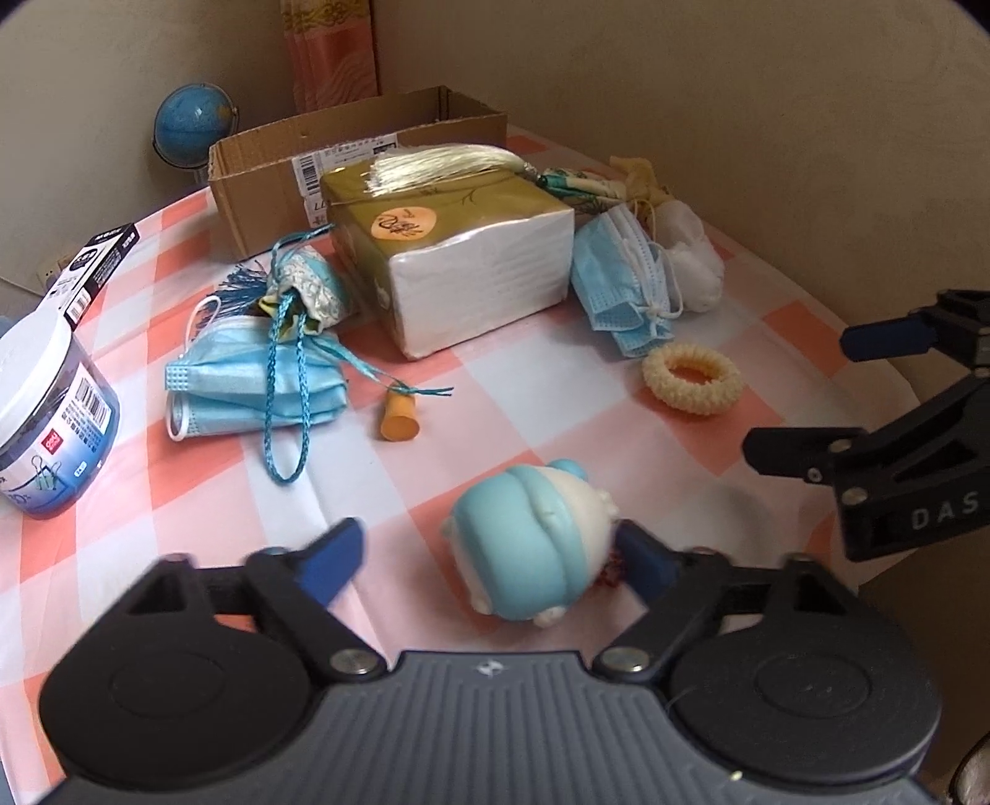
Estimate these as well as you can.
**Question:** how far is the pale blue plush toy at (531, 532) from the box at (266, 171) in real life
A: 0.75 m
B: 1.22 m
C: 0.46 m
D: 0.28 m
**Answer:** D

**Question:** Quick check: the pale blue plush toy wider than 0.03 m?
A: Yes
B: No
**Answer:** A

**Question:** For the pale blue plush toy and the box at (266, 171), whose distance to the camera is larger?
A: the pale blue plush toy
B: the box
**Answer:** B

